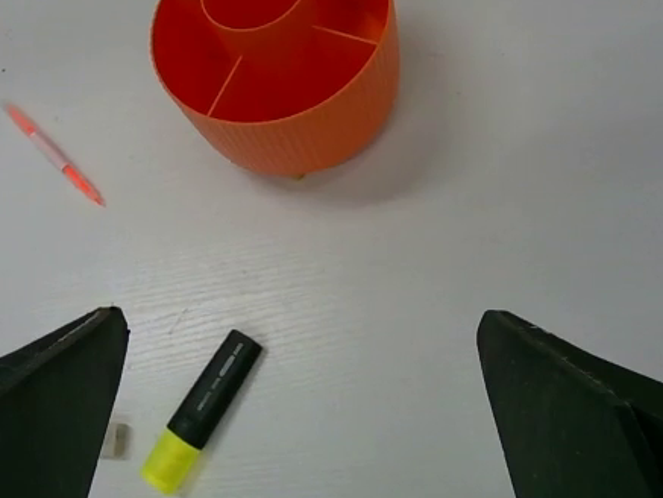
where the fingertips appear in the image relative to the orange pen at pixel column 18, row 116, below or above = below
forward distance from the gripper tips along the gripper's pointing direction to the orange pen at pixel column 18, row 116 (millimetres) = 317
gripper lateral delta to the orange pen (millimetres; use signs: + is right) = -234
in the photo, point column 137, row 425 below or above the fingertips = below
